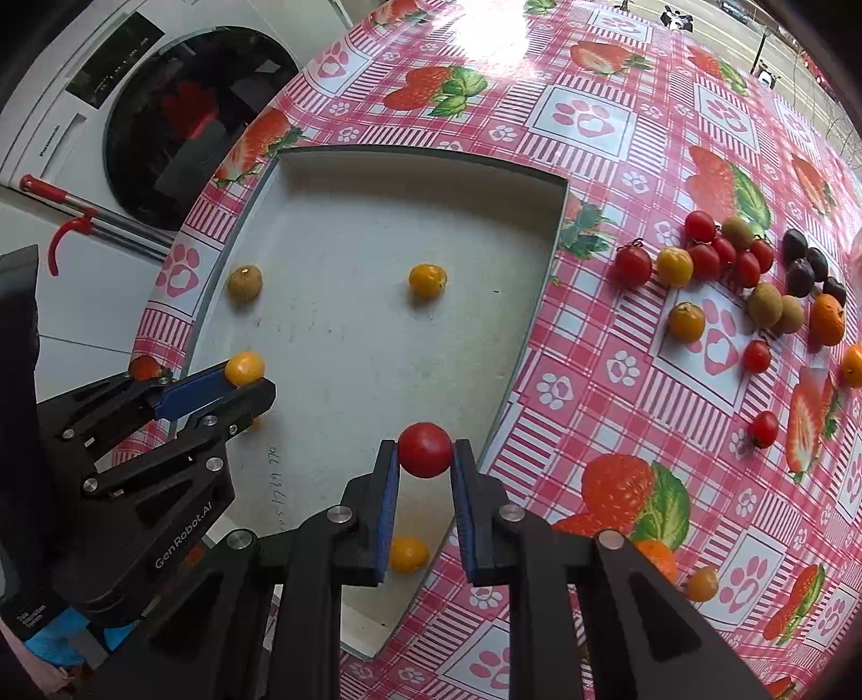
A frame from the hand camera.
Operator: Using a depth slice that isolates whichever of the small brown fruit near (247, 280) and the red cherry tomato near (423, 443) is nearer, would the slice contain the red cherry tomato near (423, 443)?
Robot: yes
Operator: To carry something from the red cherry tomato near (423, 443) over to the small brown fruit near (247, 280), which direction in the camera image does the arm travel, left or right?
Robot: left
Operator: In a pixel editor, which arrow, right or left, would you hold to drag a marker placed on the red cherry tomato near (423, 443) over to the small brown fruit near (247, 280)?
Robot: left
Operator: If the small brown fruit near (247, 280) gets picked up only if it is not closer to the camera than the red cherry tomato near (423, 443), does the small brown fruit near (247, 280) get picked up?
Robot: yes
